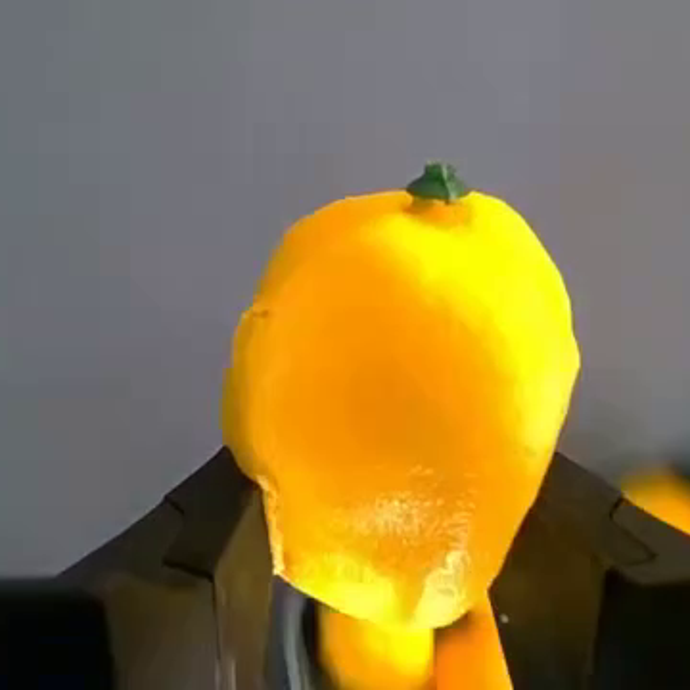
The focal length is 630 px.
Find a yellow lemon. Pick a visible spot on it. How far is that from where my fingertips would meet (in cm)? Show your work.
Where the fingertips would meet: pixel (374, 452), depth ~ 10.9 cm
Yellow lemon: pixel (405, 363), depth ~ 7.3 cm
Ahead = object depth - fingertip depth = 7.3 - 10.9 = -3.6 cm
Right of the fingertips ~ 0.0 cm
Down from the fingertips ~ -1.7 cm
Distance = sqrt(ahead**2 + right**2 + down**2) = sqrt((-3.6)**2 + 0.0**2 + (-1.7)**2) = 4.0 cm
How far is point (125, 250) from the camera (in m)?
0.30
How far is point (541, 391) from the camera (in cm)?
7.3
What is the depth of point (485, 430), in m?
0.07
